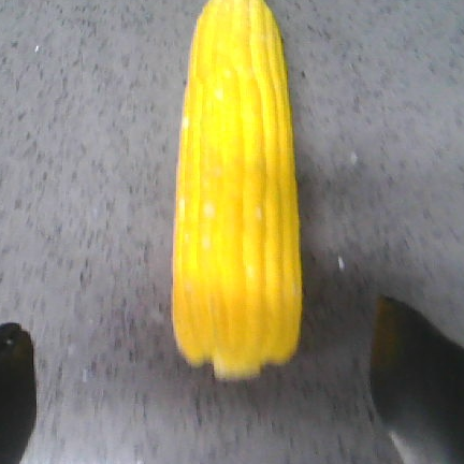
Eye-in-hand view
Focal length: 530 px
Is the gripper more to the left than the corn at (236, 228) is?
A) Yes B) No
A)
If the hand keeps moving straight where it points, how far until the fingertips are level with the corn?
A) 360 mm B) 42 mm C) 176 mm D) 86 mm
D)
